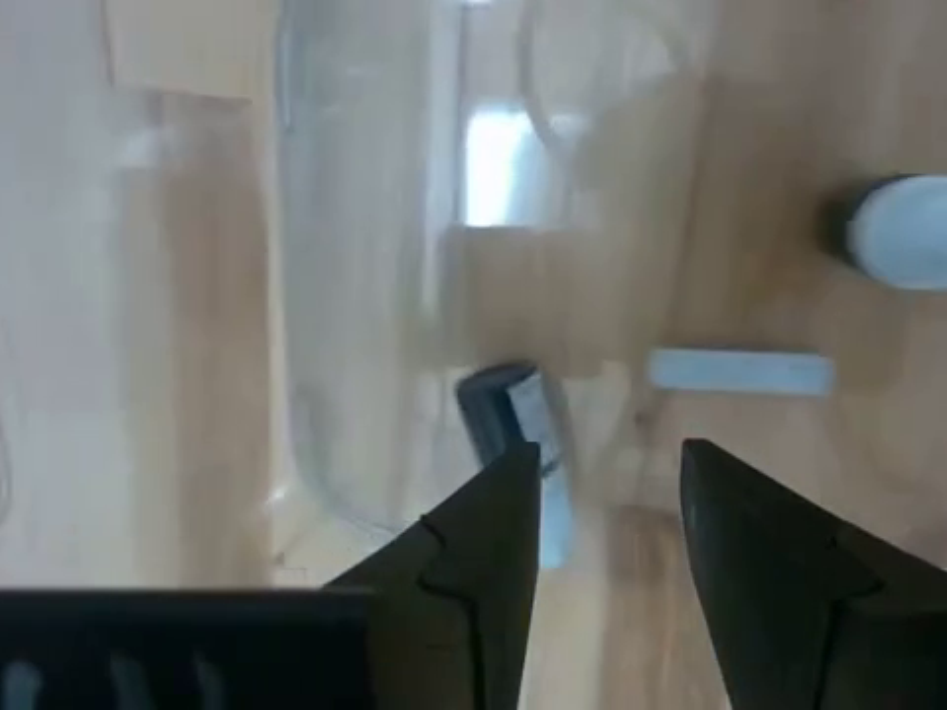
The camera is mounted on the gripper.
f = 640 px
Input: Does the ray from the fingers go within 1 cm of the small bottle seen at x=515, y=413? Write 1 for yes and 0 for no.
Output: 0
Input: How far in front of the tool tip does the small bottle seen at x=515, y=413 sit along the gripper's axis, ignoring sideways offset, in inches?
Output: 1.4
